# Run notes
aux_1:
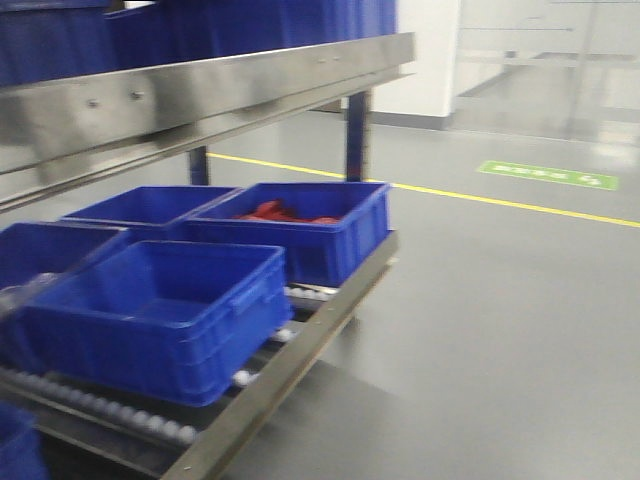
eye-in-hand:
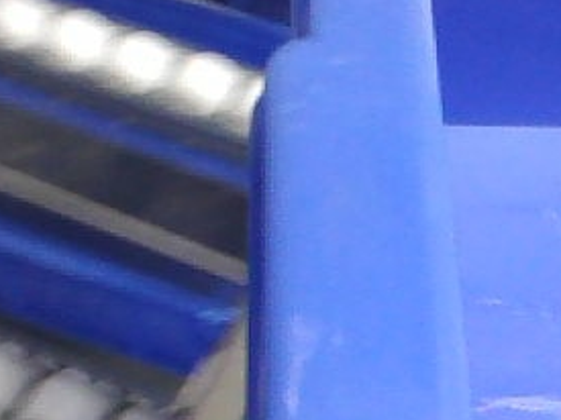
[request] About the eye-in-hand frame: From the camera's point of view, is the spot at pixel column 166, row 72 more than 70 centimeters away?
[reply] no
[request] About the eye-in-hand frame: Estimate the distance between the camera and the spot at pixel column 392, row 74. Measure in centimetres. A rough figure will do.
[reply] around 11 centimeters
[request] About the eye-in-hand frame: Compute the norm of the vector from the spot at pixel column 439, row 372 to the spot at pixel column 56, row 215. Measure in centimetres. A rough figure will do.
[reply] around 33 centimeters
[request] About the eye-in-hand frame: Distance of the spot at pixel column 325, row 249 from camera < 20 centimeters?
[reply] yes
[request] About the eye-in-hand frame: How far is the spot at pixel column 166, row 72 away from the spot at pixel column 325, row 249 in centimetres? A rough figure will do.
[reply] around 41 centimeters
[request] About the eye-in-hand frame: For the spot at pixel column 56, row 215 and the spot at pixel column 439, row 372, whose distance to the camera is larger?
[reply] the spot at pixel column 56, row 215
